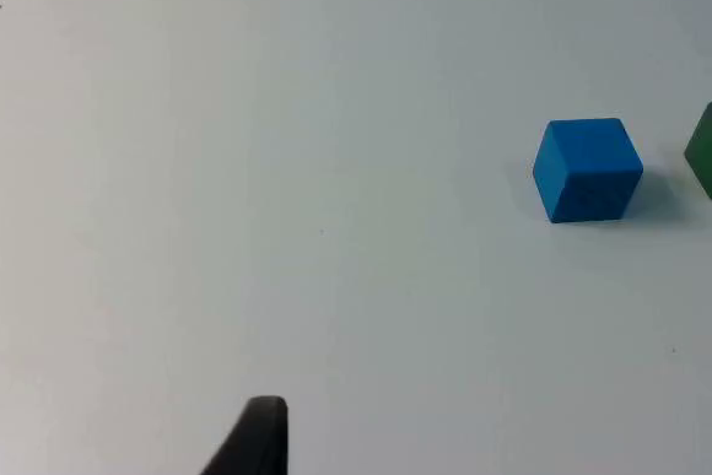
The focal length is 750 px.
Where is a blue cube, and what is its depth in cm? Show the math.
Location: (587, 171)
Opposite edges: (533, 173), (642, 167)
Size in pixels = √((642 − 533)² + (173 − 167)²) = 109 px
Actual size ≈ 7.6 cm
Depth = focal length × actual size / size in pixels = 750 × 7.6 / 109 = 52.3 cm
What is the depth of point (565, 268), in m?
0.501
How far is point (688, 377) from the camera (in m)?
0.447
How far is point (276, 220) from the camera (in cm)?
53.3
